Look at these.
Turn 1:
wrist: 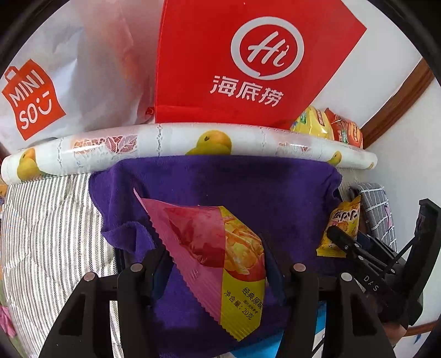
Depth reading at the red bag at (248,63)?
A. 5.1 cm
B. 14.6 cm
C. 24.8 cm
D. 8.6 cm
B.
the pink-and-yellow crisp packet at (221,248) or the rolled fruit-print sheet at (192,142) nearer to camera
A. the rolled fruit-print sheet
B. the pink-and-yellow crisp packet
B.
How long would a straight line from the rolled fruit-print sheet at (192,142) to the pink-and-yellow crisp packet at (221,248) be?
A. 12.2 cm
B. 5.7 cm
A.
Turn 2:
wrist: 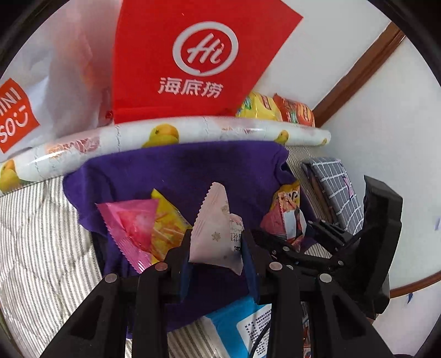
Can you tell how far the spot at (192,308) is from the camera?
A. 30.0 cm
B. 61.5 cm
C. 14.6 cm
C.
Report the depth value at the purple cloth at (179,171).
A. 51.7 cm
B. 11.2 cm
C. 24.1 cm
C.
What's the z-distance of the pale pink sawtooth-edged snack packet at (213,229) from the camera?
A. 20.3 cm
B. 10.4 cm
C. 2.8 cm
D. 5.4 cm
B.
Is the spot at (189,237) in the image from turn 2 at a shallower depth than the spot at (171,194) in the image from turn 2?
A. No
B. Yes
B.
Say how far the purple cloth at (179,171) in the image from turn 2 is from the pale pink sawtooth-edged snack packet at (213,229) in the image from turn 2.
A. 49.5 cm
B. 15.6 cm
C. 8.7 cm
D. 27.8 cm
B.
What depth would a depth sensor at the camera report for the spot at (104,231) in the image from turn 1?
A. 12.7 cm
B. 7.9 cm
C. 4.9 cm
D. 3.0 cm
A.
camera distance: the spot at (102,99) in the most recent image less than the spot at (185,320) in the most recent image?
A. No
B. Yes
A.
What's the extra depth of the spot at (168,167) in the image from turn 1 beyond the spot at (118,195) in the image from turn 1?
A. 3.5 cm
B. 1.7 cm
A.
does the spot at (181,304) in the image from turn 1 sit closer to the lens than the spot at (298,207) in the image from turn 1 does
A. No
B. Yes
B.
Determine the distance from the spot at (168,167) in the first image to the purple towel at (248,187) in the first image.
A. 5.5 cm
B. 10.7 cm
B.
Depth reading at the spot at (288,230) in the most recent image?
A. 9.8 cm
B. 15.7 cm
B.
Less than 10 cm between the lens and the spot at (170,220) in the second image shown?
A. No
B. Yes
A.
